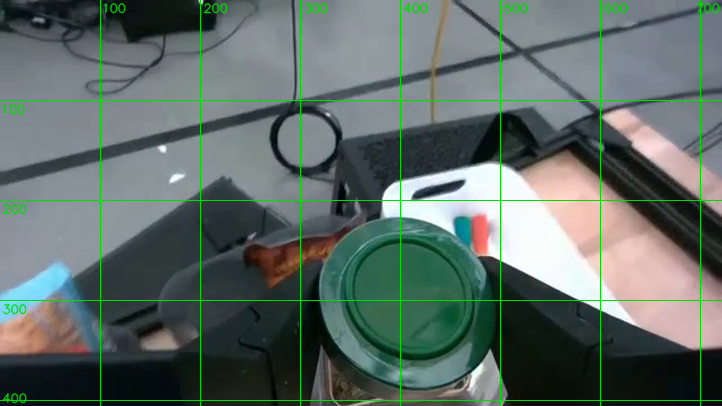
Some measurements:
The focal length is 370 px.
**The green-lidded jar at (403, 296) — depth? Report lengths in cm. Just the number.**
8.9

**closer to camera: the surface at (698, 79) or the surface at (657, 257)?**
surface at (657, 257)

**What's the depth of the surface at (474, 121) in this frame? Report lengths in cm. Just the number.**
94.3

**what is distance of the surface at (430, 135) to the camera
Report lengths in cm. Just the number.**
88.0

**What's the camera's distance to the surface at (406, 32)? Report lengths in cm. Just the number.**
233.0

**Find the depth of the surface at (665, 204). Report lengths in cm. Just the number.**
43.4

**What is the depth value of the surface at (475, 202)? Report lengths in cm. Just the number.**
36.2

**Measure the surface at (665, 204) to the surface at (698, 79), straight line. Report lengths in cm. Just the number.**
298.5

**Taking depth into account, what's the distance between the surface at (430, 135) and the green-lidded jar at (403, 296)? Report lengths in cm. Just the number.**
82.8

